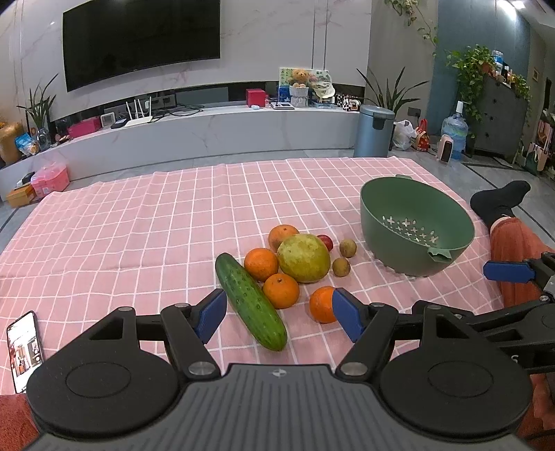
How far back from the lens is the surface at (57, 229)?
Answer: About 41.6 centimetres.
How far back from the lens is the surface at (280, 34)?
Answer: About 149.9 centimetres.
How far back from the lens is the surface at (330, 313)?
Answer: About 27.4 centimetres.
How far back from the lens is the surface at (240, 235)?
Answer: About 41.8 centimetres.
